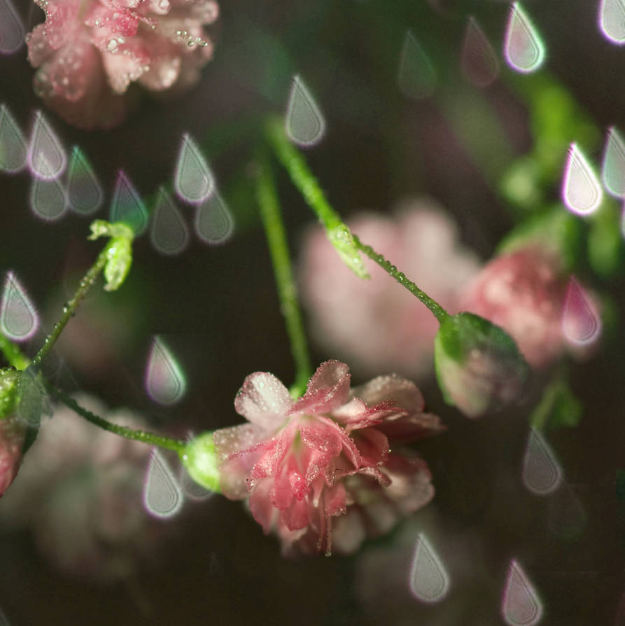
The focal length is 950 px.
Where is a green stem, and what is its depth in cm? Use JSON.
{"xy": [283, 271], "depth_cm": 4.7}
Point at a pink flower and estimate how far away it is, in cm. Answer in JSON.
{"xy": [326, 457], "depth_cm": 3.5}
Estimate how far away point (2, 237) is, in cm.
4.6
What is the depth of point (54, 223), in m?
0.05
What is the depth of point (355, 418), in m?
0.04
